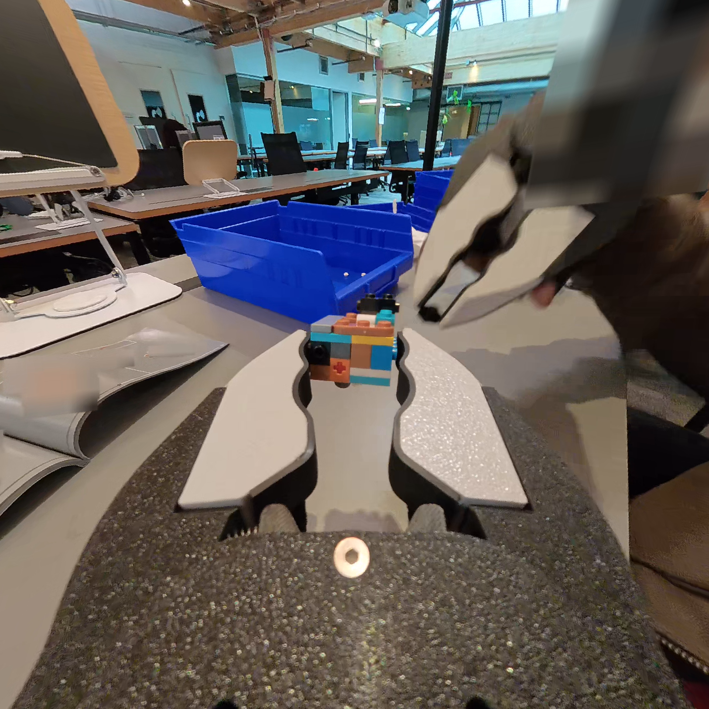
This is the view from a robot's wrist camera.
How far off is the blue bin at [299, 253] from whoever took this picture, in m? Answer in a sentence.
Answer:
The blue bin at [299, 253] has a depth from the camera of 0.319 m.
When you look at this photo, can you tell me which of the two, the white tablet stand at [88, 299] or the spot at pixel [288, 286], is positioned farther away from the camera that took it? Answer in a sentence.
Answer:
Of the white tablet stand at [88, 299] and the spot at pixel [288, 286], the more remote from the camera is the white tablet stand at [88, 299].
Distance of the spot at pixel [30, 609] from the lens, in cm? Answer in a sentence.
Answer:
Along the camera's viewing axis, the spot at pixel [30, 609] is 15.4 cm out.
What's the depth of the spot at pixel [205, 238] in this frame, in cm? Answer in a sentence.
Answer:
The distance from the camera to the spot at pixel [205, 238] is 40.2 cm.
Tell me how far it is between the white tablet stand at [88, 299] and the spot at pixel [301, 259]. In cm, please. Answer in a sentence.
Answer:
The white tablet stand at [88, 299] and the spot at pixel [301, 259] are 34.6 cm apart.
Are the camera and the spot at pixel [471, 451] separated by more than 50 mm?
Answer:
Yep
